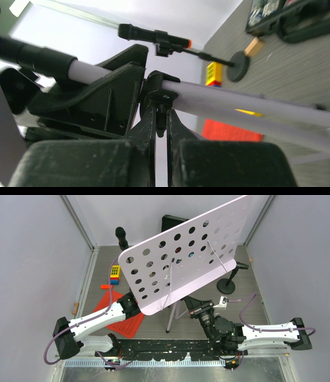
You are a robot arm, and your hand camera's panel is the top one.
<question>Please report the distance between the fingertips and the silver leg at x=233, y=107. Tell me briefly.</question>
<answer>It measures 65 millimeters.</answer>
